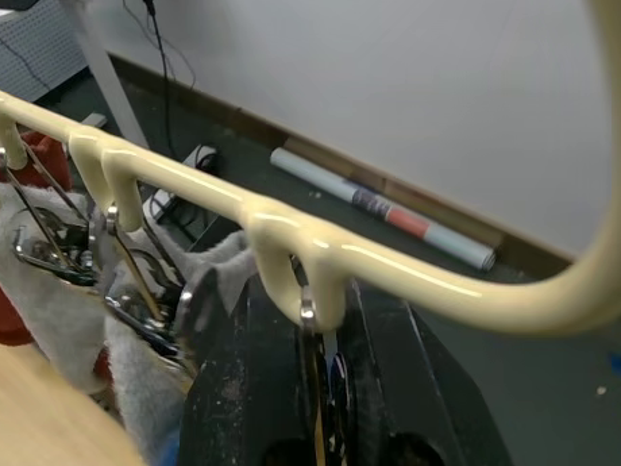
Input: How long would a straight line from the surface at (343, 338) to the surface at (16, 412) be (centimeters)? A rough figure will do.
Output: 42 centimeters.
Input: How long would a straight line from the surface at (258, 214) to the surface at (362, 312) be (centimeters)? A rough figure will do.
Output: 2 centimeters.
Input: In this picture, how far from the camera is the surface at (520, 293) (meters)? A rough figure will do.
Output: 0.06 meters.
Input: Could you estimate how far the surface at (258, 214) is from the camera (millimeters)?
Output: 71 millimeters.
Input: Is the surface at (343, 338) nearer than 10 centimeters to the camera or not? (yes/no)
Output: Yes.
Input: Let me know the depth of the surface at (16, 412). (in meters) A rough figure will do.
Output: 0.40 meters.
